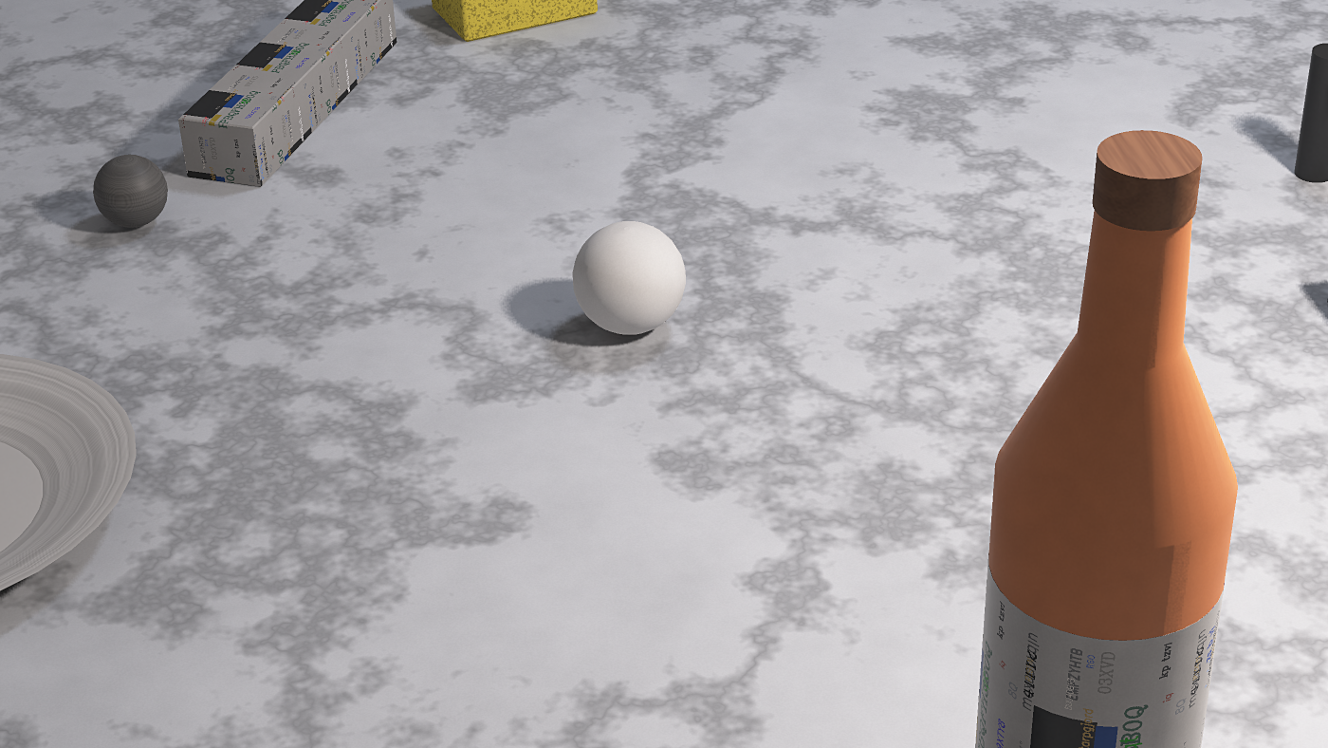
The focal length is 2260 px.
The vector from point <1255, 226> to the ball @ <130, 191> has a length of sixty-one centimetres.
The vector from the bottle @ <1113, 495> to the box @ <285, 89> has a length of seventy-four centimetres.
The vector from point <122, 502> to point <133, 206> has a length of twenty-four centimetres.
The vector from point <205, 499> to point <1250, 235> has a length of fifty-seven centimetres.
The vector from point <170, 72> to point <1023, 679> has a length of eighty-five centimetres.
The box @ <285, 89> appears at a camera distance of one hundred thirty centimetres.
